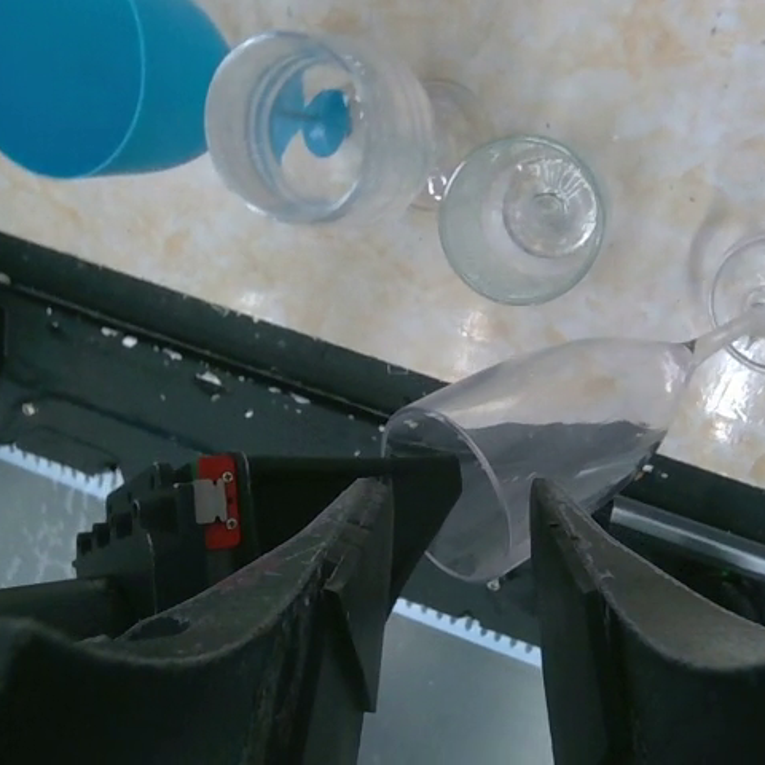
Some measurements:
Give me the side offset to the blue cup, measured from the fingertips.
Left: 150 millimeters
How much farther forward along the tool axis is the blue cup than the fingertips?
192 millimeters
